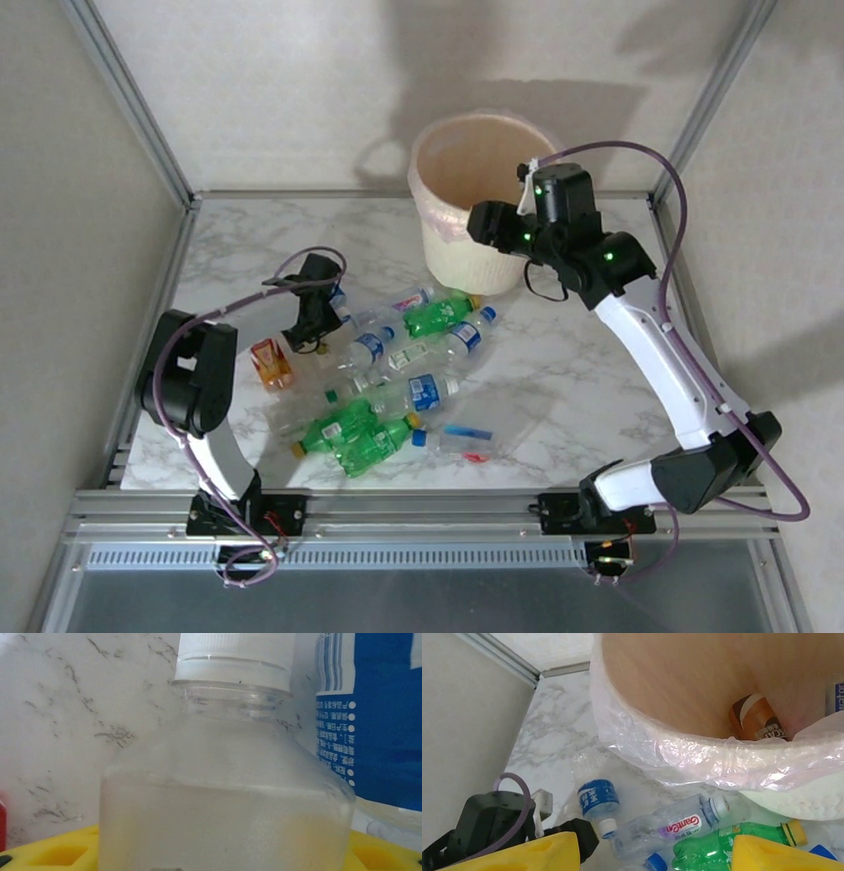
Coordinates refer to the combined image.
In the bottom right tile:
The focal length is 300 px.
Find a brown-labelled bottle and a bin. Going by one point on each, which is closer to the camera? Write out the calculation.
Brown-labelled bottle: at (759, 718), depth ≈ 39.7 cm
Bin: at (662, 751), depth ≈ 16.9 cm
Compare the depths: 16.9 < 39.7
Answer: bin
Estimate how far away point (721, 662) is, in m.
0.387
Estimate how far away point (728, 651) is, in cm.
38.3
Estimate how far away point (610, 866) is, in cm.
48.1
